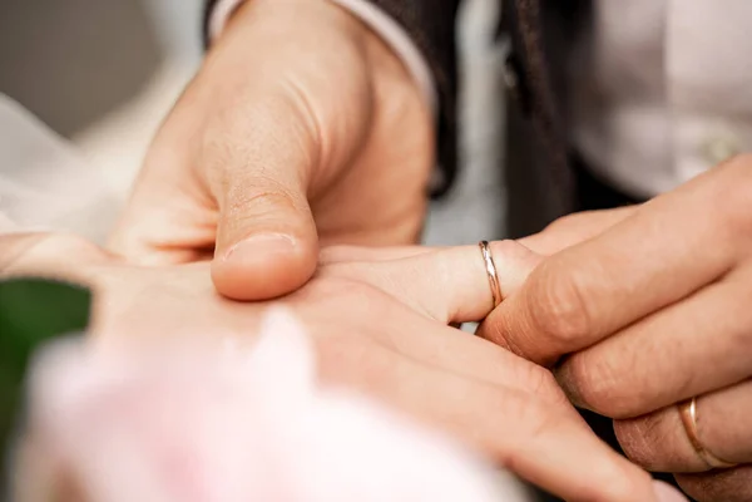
Measured from the camera, point [628, 20] is 36.9 centimetres away.
The thin gold ring seen at [694, 437] is at a depth of 28.0 centimetres.
The estimated depth of point [587, 382] from the camera is 28.7 centimetres.
From the viewpoint, point [266, 163] is farther than point [168, 426] by approximately 7.8 centimetres.
The straight-line distance between the thin gold ring seen at [694, 437] and point [266, 163] is 13.7 centimetres.
